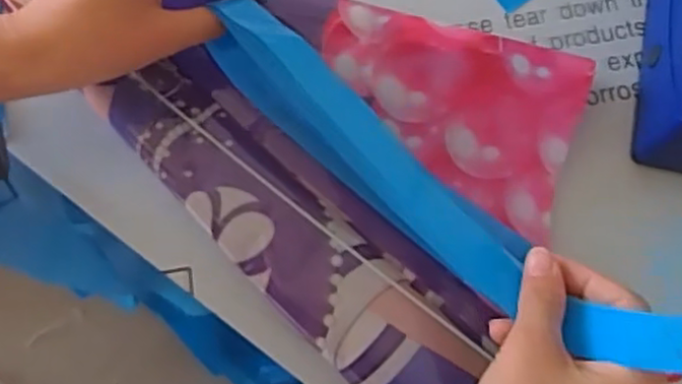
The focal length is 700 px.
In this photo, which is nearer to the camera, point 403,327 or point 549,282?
point 549,282

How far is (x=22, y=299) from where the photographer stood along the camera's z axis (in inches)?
33.12

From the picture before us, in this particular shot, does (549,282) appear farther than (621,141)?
No

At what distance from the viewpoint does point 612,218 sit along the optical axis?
1.300 feet

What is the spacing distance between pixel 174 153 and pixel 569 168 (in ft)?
0.739

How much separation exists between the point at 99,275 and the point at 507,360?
1.383 ft

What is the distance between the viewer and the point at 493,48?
391 millimetres

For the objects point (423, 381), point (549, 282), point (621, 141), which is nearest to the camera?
point (549, 282)

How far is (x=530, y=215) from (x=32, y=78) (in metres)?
0.267

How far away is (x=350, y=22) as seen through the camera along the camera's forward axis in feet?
1.320

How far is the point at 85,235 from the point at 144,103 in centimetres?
20.9

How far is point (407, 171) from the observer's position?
0.369 m

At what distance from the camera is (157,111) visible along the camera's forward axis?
0.394m

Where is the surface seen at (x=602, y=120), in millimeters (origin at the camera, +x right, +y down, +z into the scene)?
(151, -42, 403)

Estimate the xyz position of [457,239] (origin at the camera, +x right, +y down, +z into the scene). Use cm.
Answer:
(6.0, 2.3, 36.4)

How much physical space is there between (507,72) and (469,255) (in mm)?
106

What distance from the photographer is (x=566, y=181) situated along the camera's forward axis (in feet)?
1.322

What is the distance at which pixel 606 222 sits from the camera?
15.64 inches

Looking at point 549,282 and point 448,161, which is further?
point 448,161

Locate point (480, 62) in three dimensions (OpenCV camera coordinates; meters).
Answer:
(0.079, -0.074, 0.390)

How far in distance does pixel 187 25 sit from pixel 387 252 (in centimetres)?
16.3

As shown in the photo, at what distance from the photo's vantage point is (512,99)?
0.386 meters

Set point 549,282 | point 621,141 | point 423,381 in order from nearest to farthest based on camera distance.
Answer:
point 549,282 → point 423,381 → point 621,141
